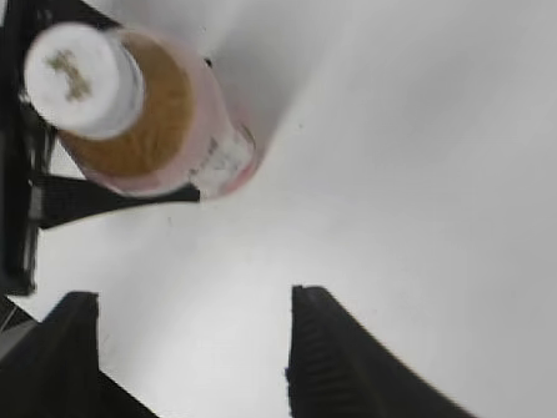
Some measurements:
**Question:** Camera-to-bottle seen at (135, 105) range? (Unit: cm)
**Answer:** 19.6 cm

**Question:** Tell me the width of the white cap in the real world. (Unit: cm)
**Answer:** 3.6 cm

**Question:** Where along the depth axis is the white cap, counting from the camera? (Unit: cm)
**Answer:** 17.8 cm

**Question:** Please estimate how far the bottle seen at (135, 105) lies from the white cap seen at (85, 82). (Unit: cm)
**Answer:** 2.2 cm

